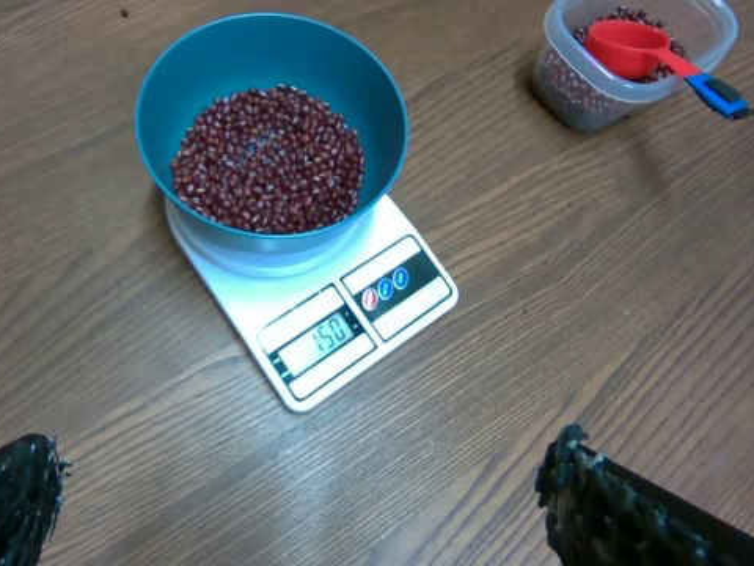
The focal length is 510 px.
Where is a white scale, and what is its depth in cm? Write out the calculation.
Pixel: (325, 307)
Edges: (226, 313), (392, 202)
Size in the image = sqrt((392 - 226)^2 + (313 - 202)^2) = 200 px
Actual size ≈ 15.0 cm
Depth = focal length * actual size / size in the image = 510 * 15.0 / 200 = 38.2 cm
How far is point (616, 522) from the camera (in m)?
0.08
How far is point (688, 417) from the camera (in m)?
0.38
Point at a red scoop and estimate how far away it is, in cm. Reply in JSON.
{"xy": [625, 44], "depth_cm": 43.7}
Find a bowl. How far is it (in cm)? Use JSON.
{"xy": [252, 49], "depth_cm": 35.4}
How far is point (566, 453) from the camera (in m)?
0.09
